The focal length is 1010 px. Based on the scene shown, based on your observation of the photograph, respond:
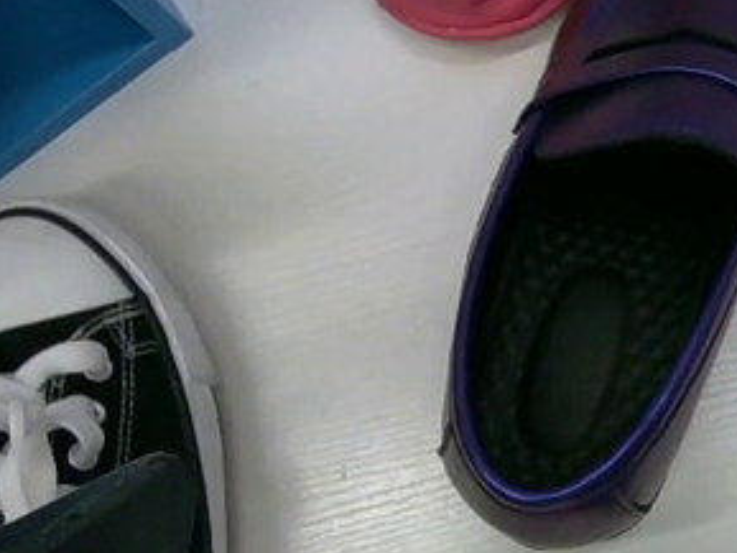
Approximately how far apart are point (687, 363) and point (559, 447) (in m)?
0.070

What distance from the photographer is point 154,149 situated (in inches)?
17.52

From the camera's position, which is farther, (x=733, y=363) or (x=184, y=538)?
(x=733, y=363)

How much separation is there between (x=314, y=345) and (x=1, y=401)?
0.114 m

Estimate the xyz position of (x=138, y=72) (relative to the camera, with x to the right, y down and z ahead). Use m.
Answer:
(-0.096, -0.086, 0.454)

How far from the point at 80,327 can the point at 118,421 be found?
39 millimetres

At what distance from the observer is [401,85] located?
0.416 m

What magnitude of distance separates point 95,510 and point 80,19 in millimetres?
372

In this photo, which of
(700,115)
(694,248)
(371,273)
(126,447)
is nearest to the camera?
(700,115)

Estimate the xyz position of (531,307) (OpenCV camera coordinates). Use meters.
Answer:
(0.056, 0.011, 0.340)

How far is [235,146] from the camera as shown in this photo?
433mm

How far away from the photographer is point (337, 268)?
40.8cm

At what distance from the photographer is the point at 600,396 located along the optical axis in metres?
0.330

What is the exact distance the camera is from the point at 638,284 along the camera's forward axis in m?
0.336

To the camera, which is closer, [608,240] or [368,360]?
[608,240]

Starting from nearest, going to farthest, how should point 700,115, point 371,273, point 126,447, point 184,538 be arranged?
point 184,538 < point 700,115 < point 126,447 < point 371,273

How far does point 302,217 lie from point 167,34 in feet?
0.325

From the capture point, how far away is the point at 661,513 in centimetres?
34.8

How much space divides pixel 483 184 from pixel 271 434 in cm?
12.8

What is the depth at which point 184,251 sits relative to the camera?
430mm

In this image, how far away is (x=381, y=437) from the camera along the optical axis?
38.7 cm

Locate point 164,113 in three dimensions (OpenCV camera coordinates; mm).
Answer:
(-84, -68, 447)
